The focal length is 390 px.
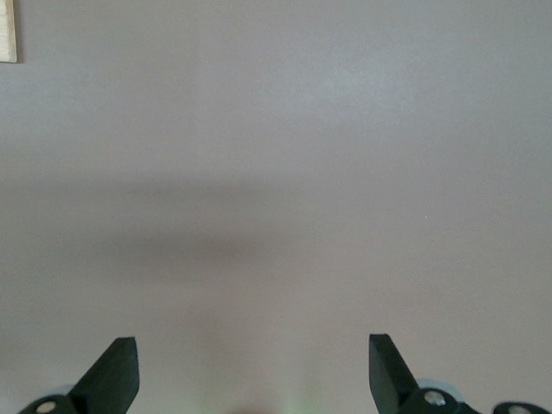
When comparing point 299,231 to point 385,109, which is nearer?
point 385,109

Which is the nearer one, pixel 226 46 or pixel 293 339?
pixel 226 46

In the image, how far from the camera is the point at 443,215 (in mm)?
629

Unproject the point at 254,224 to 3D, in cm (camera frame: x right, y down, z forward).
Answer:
(-3.5, 2.8, 64.2)

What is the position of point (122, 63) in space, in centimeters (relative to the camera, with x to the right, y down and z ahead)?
(-23.5, -21.9, 59.6)

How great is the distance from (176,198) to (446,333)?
509mm

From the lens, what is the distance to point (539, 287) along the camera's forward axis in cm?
65.0

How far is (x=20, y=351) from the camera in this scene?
2.305 feet

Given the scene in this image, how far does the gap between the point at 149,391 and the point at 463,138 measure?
68.5cm

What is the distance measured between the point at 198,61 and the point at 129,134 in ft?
0.518

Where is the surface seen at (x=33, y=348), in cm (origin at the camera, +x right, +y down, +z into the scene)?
(-43.1, 25.1, 70.1)

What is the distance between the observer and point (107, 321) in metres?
0.686

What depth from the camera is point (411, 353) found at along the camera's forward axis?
68.2cm

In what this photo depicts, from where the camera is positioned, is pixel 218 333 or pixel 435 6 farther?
pixel 218 333

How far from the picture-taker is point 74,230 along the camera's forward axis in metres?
0.653

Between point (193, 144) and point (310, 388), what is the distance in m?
0.468

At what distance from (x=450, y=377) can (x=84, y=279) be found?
0.657 metres

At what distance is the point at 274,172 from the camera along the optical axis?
62.3 cm

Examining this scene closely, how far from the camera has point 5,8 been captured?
22.65 inches

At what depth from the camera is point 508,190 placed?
618mm

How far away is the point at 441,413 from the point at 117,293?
2.171 ft
